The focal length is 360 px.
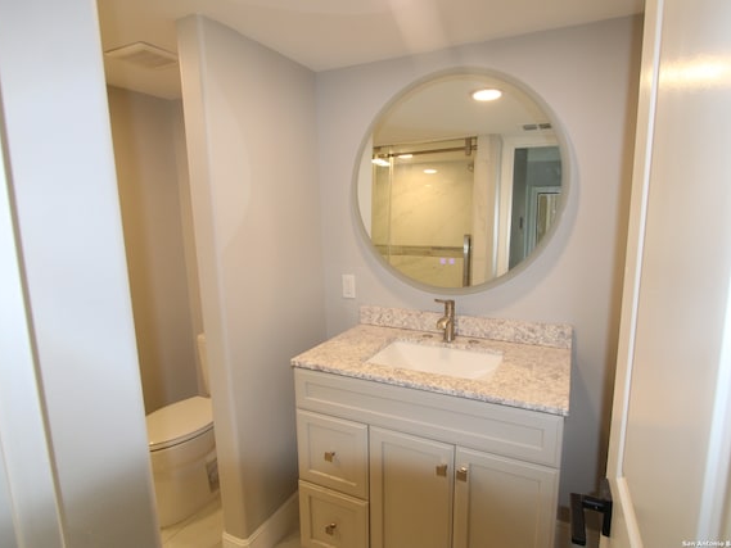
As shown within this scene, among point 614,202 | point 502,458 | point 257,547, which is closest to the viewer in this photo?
point 502,458

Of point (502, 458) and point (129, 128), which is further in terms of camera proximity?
point (129, 128)

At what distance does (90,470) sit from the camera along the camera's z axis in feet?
1.52

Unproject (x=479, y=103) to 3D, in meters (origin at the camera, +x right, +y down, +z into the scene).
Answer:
(0.50, -0.74, 1.55)

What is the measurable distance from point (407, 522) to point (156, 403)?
1777mm

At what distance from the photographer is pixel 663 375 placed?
43 cm

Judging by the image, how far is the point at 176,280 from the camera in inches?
93.7

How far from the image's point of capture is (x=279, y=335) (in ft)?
5.59

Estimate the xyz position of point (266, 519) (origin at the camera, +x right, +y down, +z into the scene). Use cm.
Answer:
(-45, 111, 167)

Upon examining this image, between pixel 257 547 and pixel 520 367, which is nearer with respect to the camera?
pixel 520 367

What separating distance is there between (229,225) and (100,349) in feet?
3.35

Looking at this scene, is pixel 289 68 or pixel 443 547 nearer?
pixel 443 547

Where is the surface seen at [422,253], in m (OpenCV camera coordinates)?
(0.28, -0.10, 1.73)

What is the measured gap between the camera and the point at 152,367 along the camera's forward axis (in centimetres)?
228

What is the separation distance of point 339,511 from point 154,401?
4.90 ft

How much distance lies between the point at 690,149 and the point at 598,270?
118 centimetres

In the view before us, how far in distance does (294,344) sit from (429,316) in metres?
0.68

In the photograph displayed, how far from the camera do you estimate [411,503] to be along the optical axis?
128 centimetres

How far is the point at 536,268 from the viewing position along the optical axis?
152 centimetres

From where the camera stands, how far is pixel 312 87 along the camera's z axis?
186 cm

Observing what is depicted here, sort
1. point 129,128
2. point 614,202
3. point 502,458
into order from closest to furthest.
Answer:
1. point 502,458
2. point 614,202
3. point 129,128

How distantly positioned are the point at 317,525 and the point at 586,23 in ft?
7.39

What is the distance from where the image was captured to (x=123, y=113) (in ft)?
6.90
